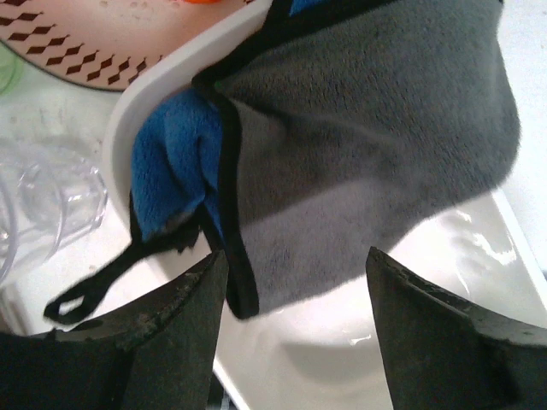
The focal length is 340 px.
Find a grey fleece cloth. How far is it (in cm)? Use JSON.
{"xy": [379, 120], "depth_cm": 14.1}
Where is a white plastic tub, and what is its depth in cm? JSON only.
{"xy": [306, 356], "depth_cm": 23.9}
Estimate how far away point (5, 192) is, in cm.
14.5
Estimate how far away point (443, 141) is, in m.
0.136
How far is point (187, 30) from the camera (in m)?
0.199
